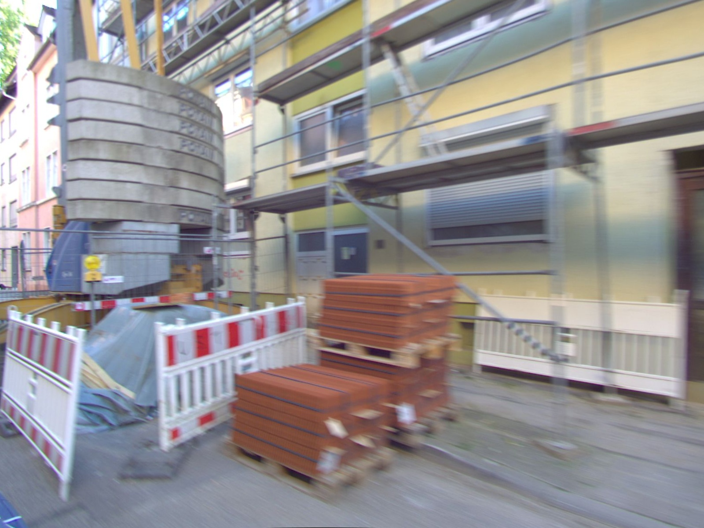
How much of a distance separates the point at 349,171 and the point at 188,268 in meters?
3.52

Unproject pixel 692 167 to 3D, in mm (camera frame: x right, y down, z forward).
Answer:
(3456, -953, 4699)

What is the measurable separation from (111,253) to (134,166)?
51.2 inches

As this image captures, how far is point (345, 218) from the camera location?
7836 mm

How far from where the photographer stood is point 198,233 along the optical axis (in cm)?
773

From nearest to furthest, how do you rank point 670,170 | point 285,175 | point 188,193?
point 670,170 < point 188,193 < point 285,175

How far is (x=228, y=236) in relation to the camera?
7205 millimetres

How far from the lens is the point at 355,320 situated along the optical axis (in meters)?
7.72

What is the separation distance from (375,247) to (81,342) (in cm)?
710

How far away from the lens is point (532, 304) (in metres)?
5.55

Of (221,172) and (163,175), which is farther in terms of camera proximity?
(221,172)

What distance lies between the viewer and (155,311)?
5047 millimetres

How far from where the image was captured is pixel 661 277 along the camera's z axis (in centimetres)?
476

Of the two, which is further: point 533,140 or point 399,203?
point 399,203

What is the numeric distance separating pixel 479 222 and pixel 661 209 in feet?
6.44

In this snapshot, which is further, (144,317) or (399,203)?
(399,203)

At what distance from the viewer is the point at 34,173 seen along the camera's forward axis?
21549 millimetres

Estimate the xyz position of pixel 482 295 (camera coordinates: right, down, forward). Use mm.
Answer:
(1175, 281, 4075)

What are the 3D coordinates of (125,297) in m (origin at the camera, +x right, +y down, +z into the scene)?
(-3.36, 0.49, 6.30)

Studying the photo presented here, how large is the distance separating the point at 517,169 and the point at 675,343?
2.40 metres

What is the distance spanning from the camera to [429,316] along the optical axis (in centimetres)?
376

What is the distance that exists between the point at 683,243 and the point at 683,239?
0.04 meters

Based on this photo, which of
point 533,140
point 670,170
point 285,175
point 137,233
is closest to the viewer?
point 533,140
